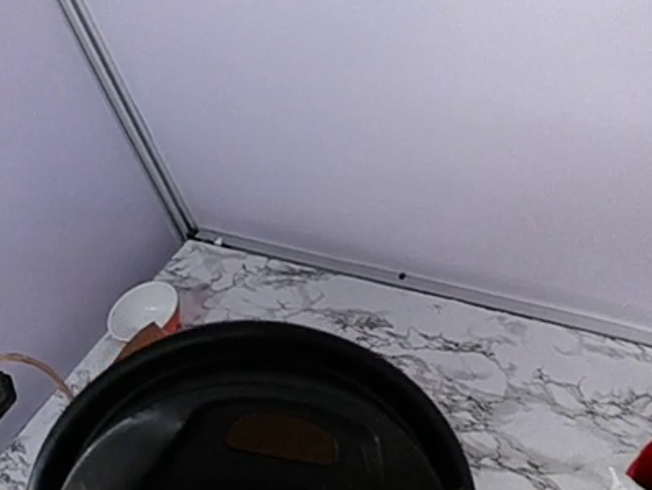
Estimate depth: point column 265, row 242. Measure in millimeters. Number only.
957
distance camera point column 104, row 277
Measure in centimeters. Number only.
91.6
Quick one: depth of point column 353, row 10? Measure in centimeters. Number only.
57.3
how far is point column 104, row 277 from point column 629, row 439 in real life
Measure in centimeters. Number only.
82.4
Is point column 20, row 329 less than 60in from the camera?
yes
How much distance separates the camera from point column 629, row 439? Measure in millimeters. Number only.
541
